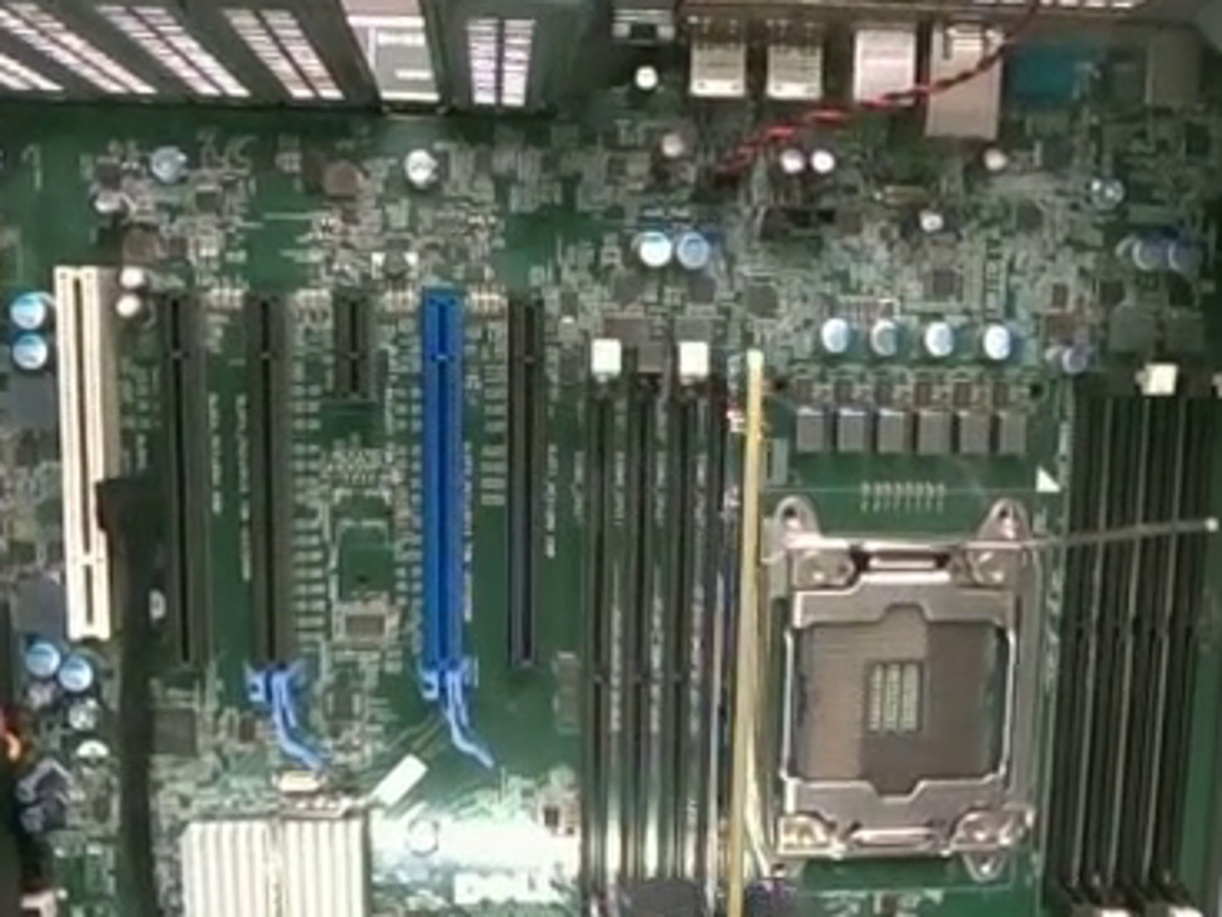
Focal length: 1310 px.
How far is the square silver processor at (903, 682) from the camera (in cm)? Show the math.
Actual size ≈ 8.4 cm
Edges: (901, 854), (906, 538)
Size in the image = sqrt((906 - 901)^2 + (854 - 538)^2) = 316 px
Distance = focal length * actual size / size in the image = 1310 * 8.4 / 316 = 34.8 cm
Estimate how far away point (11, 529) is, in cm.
31.5
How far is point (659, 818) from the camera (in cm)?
34.0
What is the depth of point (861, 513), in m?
0.34
